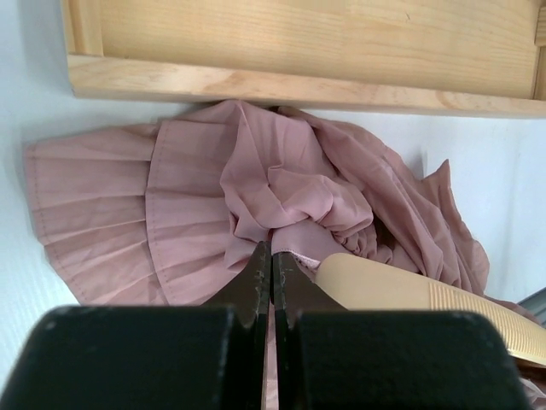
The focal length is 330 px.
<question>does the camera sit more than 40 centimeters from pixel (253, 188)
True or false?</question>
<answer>False</answer>
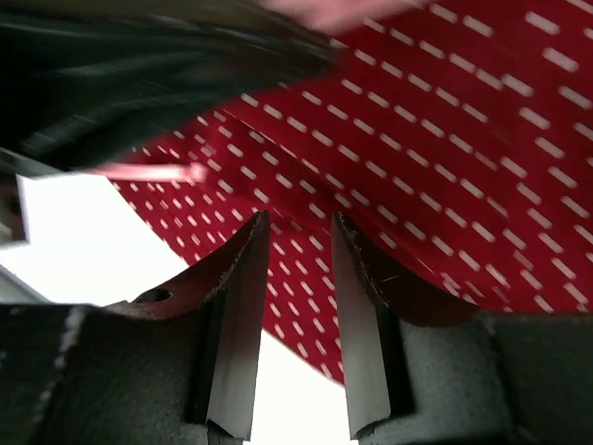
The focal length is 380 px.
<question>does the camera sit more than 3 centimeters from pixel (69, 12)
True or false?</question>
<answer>True</answer>
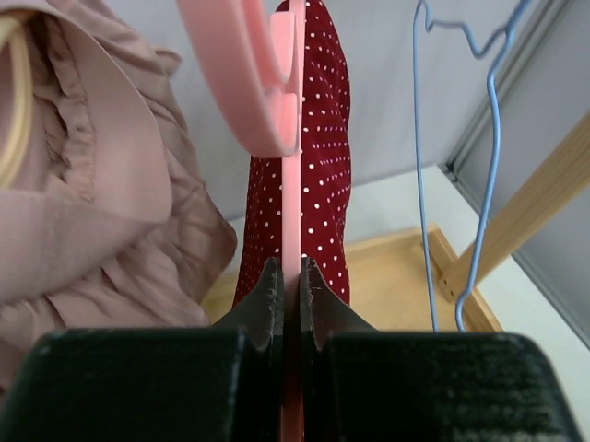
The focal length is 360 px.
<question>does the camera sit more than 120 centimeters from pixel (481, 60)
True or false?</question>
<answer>False</answer>
